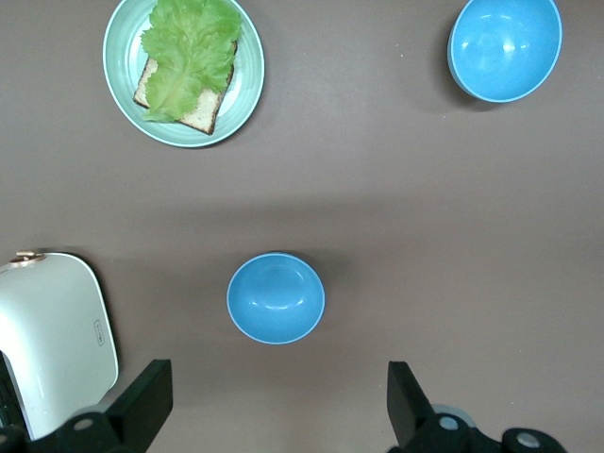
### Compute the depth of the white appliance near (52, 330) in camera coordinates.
about 42.9 cm

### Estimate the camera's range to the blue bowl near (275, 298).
about 55.2 cm

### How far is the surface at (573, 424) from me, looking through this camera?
about 62.3 cm

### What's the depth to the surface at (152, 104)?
about 45.4 cm

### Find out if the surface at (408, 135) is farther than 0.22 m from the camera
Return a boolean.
true

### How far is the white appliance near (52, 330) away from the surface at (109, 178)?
about 20.7 cm

